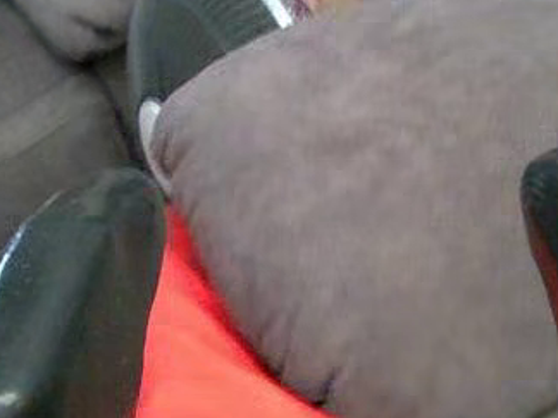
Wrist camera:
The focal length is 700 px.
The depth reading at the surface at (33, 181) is 82 cm.
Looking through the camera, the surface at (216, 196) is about 36 cm away.
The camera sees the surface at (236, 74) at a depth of 39 cm.
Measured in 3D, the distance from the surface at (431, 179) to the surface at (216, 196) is 11 cm.
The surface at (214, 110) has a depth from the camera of 38 cm.
